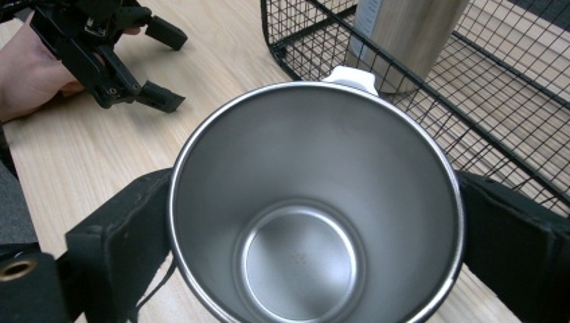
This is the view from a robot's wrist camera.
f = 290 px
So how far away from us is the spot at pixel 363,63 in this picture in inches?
11 inches
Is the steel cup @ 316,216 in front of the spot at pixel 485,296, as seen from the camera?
yes
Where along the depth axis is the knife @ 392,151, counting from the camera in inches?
not in view
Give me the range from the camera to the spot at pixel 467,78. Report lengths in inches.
13 inches
